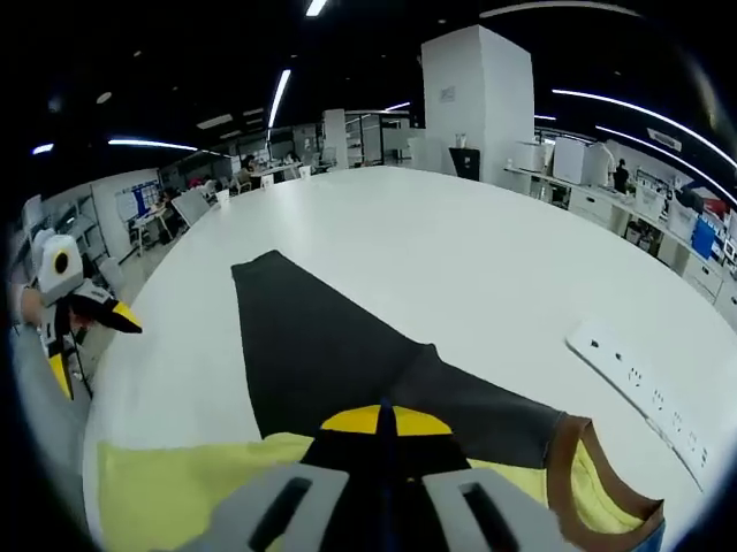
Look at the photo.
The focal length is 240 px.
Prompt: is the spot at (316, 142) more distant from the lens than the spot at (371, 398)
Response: Yes.

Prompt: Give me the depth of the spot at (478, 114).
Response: About 1.81m.

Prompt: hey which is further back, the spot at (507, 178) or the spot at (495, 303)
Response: The spot at (507, 178).

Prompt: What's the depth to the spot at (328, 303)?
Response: About 0.26m.

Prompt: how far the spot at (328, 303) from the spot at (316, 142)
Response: About 6.18m.

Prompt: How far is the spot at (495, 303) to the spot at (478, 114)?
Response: About 2.52m.

